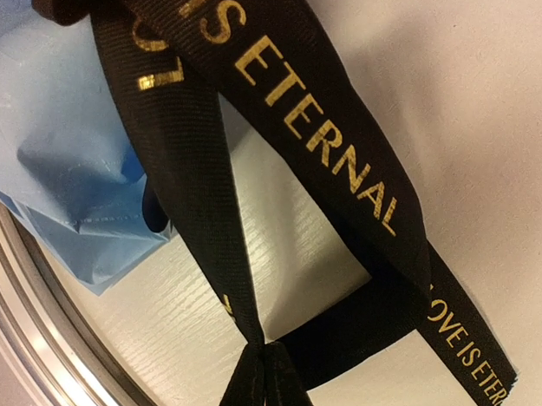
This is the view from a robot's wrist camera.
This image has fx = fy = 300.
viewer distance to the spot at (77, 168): 71 millimeters.
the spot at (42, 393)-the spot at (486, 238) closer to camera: The spot at (486, 238).
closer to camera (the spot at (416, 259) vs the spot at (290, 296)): The spot at (416, 259).
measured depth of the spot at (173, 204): 62 millimeters.
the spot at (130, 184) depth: 82 millimeters.
